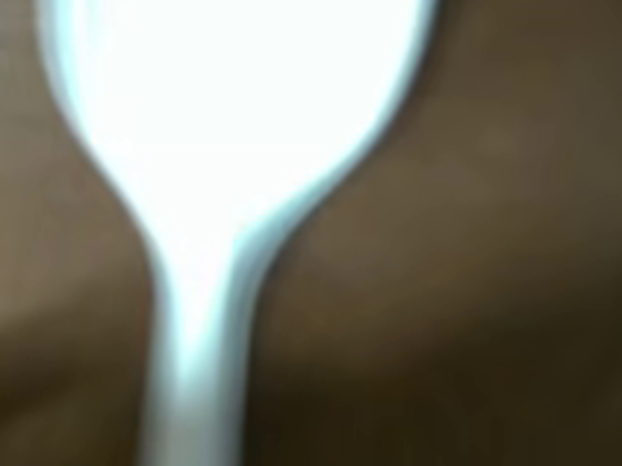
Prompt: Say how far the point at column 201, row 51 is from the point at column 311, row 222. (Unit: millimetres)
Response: 26 mm.

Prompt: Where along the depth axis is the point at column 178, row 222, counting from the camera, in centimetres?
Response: 11.2 cm.

